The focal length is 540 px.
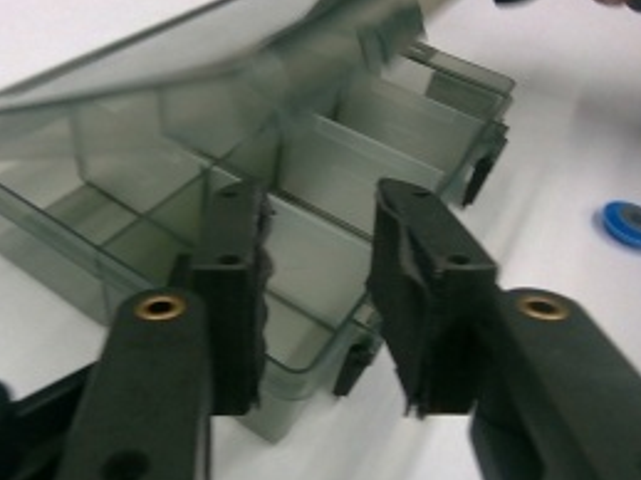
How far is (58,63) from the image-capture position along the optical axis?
0.905 feet

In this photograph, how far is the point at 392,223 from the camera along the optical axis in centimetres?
9.3

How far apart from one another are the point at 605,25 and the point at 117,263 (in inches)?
19.21

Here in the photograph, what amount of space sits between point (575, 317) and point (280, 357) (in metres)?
0.116

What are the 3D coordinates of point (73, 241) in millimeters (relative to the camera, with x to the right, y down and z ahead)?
(-66, 0, 139)

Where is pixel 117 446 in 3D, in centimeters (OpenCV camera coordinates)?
(-2.0, 2.1, 5.2)

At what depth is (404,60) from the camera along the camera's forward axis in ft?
0.896

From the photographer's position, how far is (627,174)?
0.299 metres

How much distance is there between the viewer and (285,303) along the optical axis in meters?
0.188

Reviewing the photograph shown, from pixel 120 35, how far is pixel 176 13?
0.161 feet

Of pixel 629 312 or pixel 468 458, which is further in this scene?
pixel 629 312

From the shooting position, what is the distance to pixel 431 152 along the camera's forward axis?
240 millimetres

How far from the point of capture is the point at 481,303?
0.248ft

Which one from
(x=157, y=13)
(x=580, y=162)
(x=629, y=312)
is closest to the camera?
(x=629, y=312)

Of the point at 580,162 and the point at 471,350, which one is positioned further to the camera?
the point at 580,162

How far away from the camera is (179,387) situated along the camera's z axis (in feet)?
0.196

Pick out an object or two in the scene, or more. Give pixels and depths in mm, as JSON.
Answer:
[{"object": "blue disc", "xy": [637, 226], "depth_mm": 251}]

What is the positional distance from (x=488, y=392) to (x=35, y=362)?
0.137 meters
